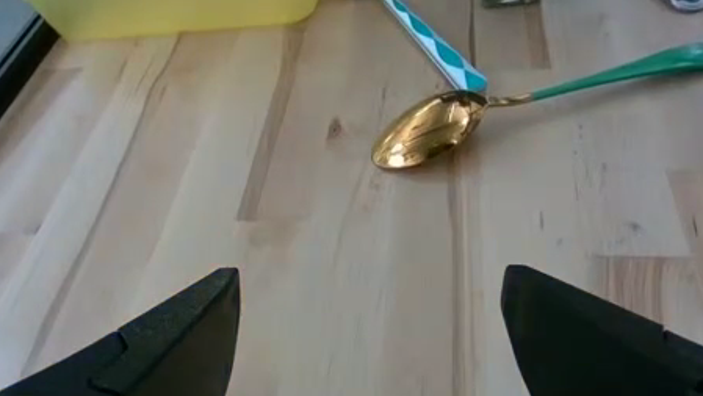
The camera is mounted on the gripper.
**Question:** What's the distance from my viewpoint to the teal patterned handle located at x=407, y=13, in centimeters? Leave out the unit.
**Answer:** 34.6

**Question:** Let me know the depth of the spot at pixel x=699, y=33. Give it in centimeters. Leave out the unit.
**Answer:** 30.3

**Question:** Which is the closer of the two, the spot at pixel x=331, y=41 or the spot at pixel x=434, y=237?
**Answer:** spot at pixel x=434, y=237

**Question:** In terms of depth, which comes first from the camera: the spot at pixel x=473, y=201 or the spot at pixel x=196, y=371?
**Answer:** spot at pixel x=196, y=371

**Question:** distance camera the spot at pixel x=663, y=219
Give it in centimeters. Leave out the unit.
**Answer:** 23.7

